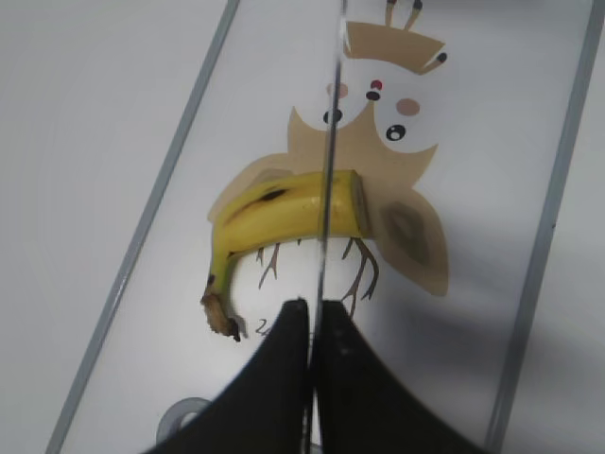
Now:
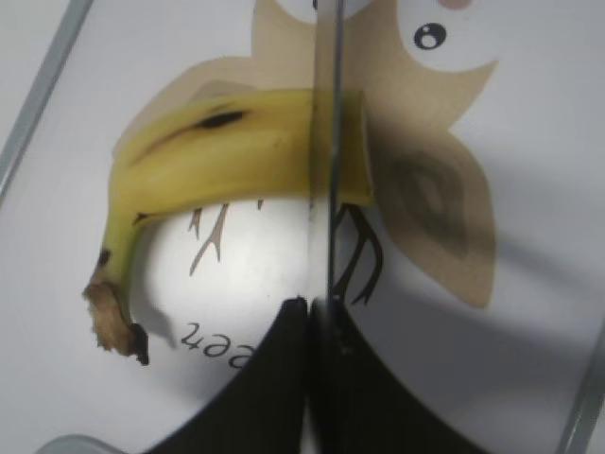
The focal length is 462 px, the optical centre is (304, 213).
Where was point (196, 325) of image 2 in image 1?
[264, 321]
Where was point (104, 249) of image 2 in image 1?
[211, 274]
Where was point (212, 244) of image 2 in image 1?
[271, 269]
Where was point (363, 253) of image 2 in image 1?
[366, 267]
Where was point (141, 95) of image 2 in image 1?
[223, 181]
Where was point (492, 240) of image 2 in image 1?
[445, 254]
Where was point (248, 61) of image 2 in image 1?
[286, 156]
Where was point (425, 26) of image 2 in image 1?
[392, 127]
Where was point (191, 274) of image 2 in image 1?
[260, 288]
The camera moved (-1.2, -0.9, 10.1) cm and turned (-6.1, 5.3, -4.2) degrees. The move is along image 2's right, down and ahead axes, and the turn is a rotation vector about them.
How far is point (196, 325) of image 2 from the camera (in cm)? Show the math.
Match in image 1: (264, 321)
Lens distortion: small
Corrected for the turn = (264, 321) rotated by (6.1, -5.3, 4.2) degrees = (216, 267)
Disparity in y = 267 - 325 = -58 px
Pixels from centre = 267 - 213 = 54 px
Depth = (focal length * move down - pixels from centre * move ahead) / disparity = (462 * (-0.9) - 54 * 10.1) / (-58) = (-415.8 - 545.4) / (-58) = -961.2 / (-58) = 16.6 cm
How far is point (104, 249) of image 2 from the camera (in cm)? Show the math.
Match in image 1: (211, 274)
Lens distortion: small
Corrected for the turn = (211, 274) rotated by (6.1, -5.3, 4.2) degrees = (164, 217)
Disparity in x = 164 - 104 = 60 px
Pixels from centre = 164 - 304 = -140 px
Depth = (focal length * move right - pixels from centre * move ahead) / disparity = (462 * (-1.2) - (-140) * 10.1) / 60 = (-554.4 - (-1414)) / 60 = 859.6 / 60 = 14.3 cm
